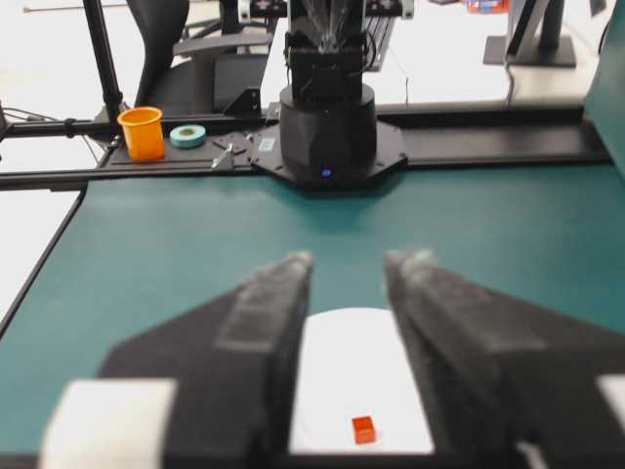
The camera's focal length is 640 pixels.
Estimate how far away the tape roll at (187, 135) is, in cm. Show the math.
True size: about 4.7 cm
Opposite edges: (170, 136), (205, 136)
Size in the image = 205 - 170 = 35 px
Distance from the camera = focal length * true size / size in the image = 640 * 4.7 / 35 = 85.9 cm
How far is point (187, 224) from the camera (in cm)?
70.7
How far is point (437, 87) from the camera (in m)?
1.095
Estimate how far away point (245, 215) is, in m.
0.721
